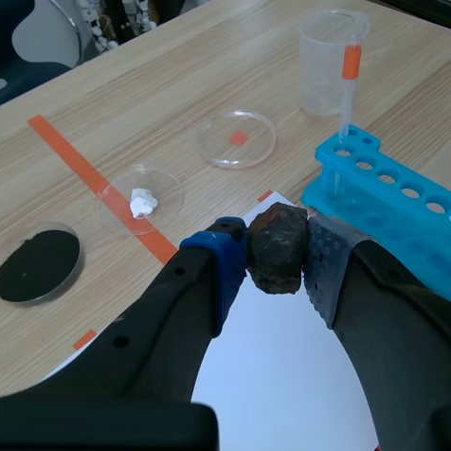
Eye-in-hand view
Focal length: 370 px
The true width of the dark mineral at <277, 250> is 2.2 centimeters.
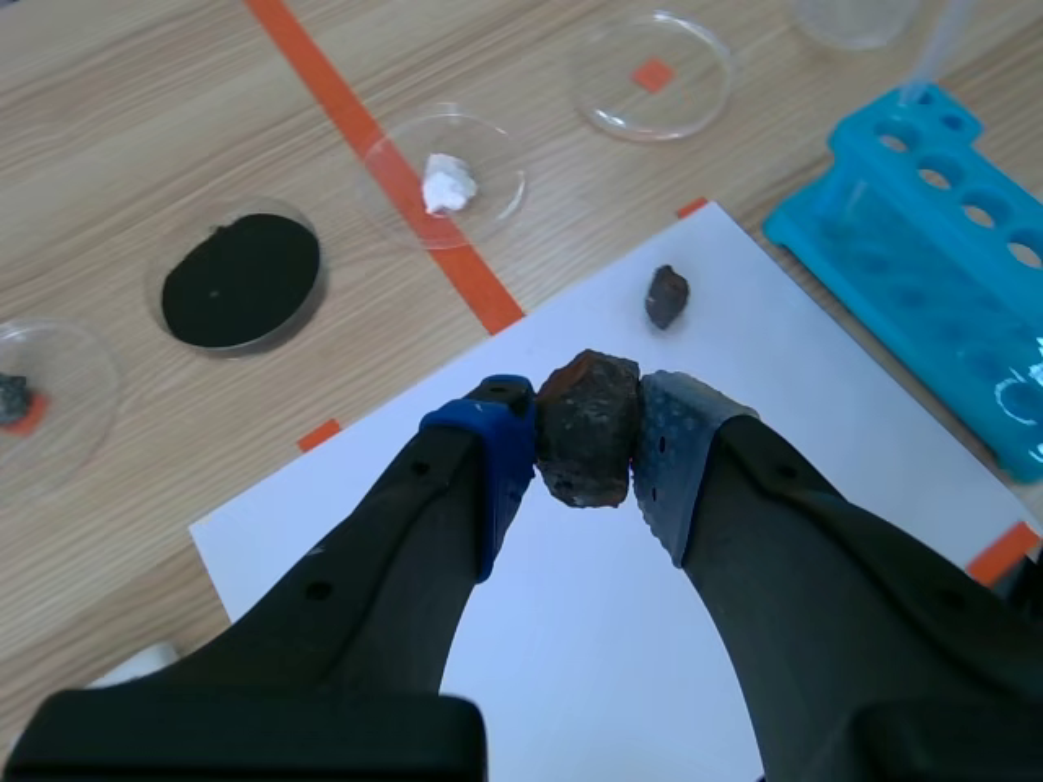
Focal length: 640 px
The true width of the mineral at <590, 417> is 2.2 centimeters.
